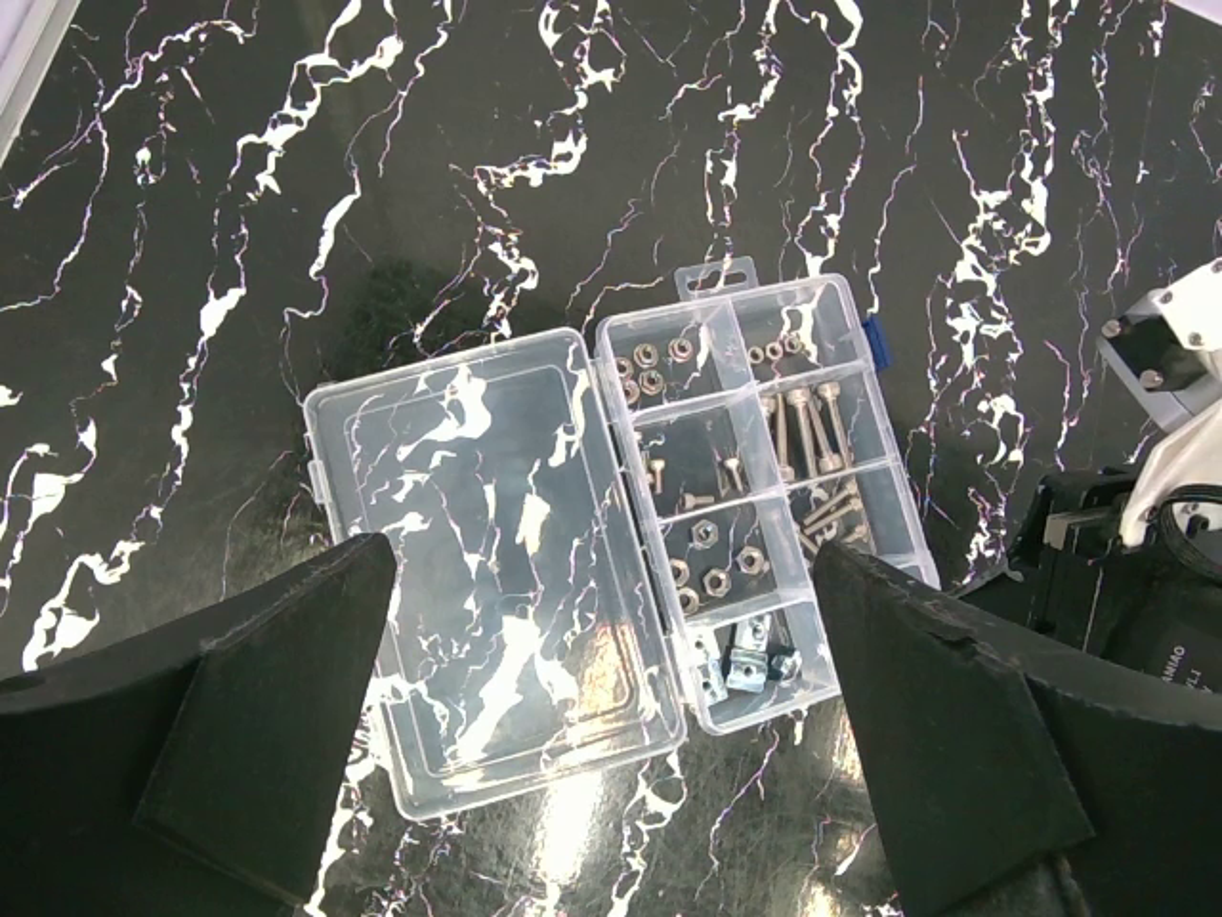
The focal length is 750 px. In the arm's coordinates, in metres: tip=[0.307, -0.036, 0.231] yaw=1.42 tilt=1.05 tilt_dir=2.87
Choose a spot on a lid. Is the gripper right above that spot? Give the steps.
Lid: at (524, 663)
Going straight down, the gripper lands at: (518, 578)
Offset right in the picture ~ 0.004 m
Offset up in the picture ~ -0.040 m
Picture right, in the arm's axes = (cos(yaw), sin(yaw)) = (cos(1.42), sin(1.42)) = (0.150, 0.989)
Picture up, in the arm's axes = (-sin(yaw), cos(yaw)) = (-0.989, 0.150)
Move = offset right * picture right + offset up * picture up = 0.004 * (0.150, 0.989) + (-0.040) * (-0.989, 0.150) = (0.040, -0.002) m
Target = tip + move = (0.307, -0.036) + (0.040, -0.002) = (0.347, -0.038) m
Distance to move = sqrt(0.040**2 + (-0.002)**2) = 0.040 m
Lined up (within 0.02 m)? 0.040 >= 0.02, so no
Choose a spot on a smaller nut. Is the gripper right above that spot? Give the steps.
Smaller nut: at (715, 581)
Going straight down, the gripper lands at: (518, 578)
Offset right in the picture ~ 0.099 m
Offset up in the picture ~ 0.000 m
Picture right, in the arm's axes = (cos(yaw), sin(yaw)) = (cos(1.42), sin(1.42)) = (0.150, 0.989)
Picture up, in the arm's axes = (-sin(yaw), cos(yaw)) = (-0.989, 0.150)
Move = offset right * picture right + offset up * picture up = 0.099 * (0.150, 0.989) + 0.000 * (-0.989, 0.150) = (0.015, 0.098) m
Target = tip + move = (0.307, -0.036) + (0.015, 0.098) = (0.322, 0.062) m
Distance to move = sqrt(0.015**2 + 0.098**2) = 0.099 m
Lined up (within 0.02 m)? 0.099 >= 0.02, so no
